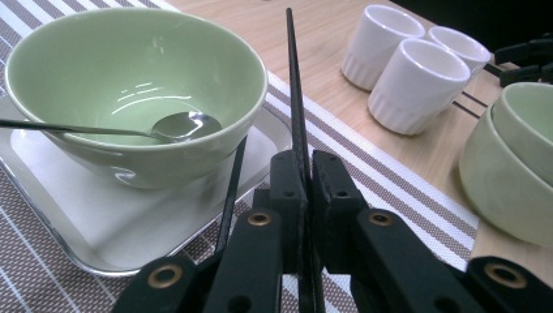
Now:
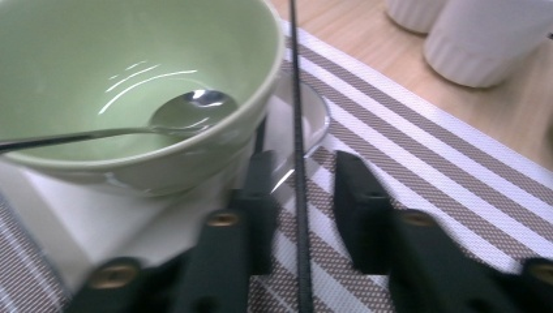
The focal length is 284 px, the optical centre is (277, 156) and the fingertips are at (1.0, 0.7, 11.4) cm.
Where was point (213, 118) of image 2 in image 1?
[202, 134]
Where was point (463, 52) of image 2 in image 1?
[394, 107]
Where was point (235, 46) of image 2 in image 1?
[226, 81]
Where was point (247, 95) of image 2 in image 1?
[234, 118]
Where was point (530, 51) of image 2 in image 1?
[440, 111]
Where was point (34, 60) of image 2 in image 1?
[71, 67]
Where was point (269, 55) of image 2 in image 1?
[255, 90]
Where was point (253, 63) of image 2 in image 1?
[240, 95]
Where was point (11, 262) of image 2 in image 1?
[6, 236]
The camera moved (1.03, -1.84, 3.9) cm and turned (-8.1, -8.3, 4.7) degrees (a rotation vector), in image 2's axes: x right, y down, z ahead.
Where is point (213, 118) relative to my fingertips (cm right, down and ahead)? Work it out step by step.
Match in image 1: (202, 134)
Lens distortion: small
Corrected for the turn = (202, 134) rotated by (8.1, 8.3, -4.7) degrees = (241, 99)
Shift in x = 241 - 213 = 28 px
Pixels from centre = 241 - 277 = -36 px
Depth = (focal length * move right - pixels from centre * move ahead) / shift = (284 * 1.03 - (-36) * 3.9) / 28 = (292.52 - (-140.4)) / 28 = 432.92 / 28 = 15.5 cm
Right of the camera = (x - centre x) * depth / focal length = (213 - 277) * 15.5 / 284 = -3.5 cm
Down from the camera = (y - centre y) * depth / focal length = (118 - 156) * 15.5 / 284 = -2.1 cm
From the fingertips = (right, down, depth) - fingertips = (-3.5, -2.1, 15.5) - (1.0, 0.7, 11.4) = (-4.5, -2.8, 4.1) cm
Would closing now pinch that exact spot? no
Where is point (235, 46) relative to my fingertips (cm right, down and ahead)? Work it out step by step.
Match in image 1: (226, 81)
Lens distortion: small
Corrected for the turn = (226, 81) rotated by (8.1, 8.3, -4.7) degrees = (258, 41)
Shift in x = 258 - 235 = 23 px
Pixels from centre = 258 - 277 = -19 px
Depth = (focal length * move right - pixels from centre * move ahead) / shift = (284 * 1.03 - (-19) * 3.9) / 23 = (292.52 - (-74.1)) / 23 = 366.62 / 23 = 15.9 cm
Right of the camera = (x - centre x) * depth / focal length = (235 - 277) * 15.9 / 284 = -2.4 cm
Down from the camera = (y - centre y) * depth / focal length = (46 - 156) * 15.9 / 284 = -6.2 cm
From the fingertips = (right, down, depth) - fingertips = (-2.4, -6.2, 15.9) - (1.0, 0.7, 11.4) = (-3.4, -6.9, 4.5) cm
Would closing now pinch that exact spot? no
